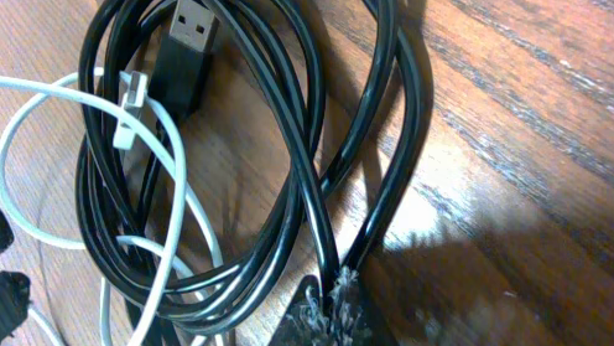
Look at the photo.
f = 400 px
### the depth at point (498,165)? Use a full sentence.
Point (498,165) lies at roughly 0.077 m from the camera.

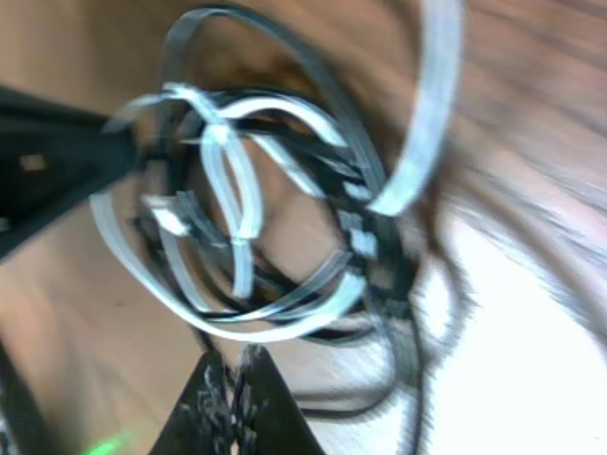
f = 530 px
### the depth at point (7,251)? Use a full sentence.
Point (7,251) lies at roughly 0.196 m from the camera.

